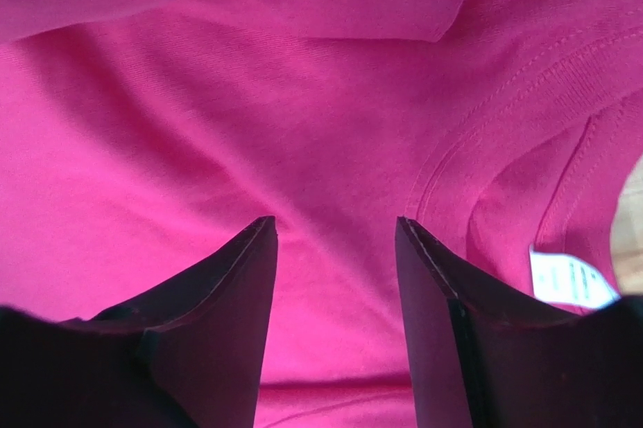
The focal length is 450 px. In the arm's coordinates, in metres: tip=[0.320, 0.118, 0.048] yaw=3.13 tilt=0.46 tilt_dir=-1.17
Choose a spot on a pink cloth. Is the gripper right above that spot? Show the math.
Pink cloth: at (337, 80)
Where the gripper would land: (351, 184)
Offset right in the picture ≈ -0.004 m
Offset up in the picture ≈ 0.042 m
Picture right, in the arm's axes = (cos(yaw), sin(yaw)) = (cos(3.13), sin(3.13)) = (-1.000, 0.012)
Picture up, in the arm's axes = (-sin(yaw), cos(yaw)) = (-0.012, -1.000)
Move = offset right × picture right + offset up × picture up = -0.004 × (-1.000, 0.012) + 0.042 × (-0.012, -1.000) = (0.003, -0.042) m
New position = tip + move = (0.320, 0.118) + (0.003, -0.042) = (0.323, 0.076) m
Length of the move = √(0.003² + (-0.042)²) = 0.042 m
Lined up (within 0.02 m)? 0.042 ≥ 0.02, so no
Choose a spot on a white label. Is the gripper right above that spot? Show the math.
White label: at (571, 283)
Where the gripper would land: (351, 184)
Offset right in the picture ≈ 0.090 m
Offset up in the picture ≈ -0.038 m
Picture right, in the arm's axes = (cos(yaw), sin(yaw)) = (cos(3.13), sin(3.13)) = (-1.000, 0.012)
Picture up, in the arm's axes = (-sin(yaw), cos(yaw)) = (-0.012, -1.000)
Move = offset right × picture right + offset up × picture up = 0.090 × (-1.000, 0.012) + (-0.038) × (-0.012, -1.000) = (-0.090, 0.039) m
New position = tip + move = (0.320, 0.118) + (-0.090, 0.039) = (0.230, 0.157) m
Length of the move = √((-0.090)² + 0.039²) = 0.098 m
Lined up (within 0.02 m)? 0.098 ≥ 0.02, so no
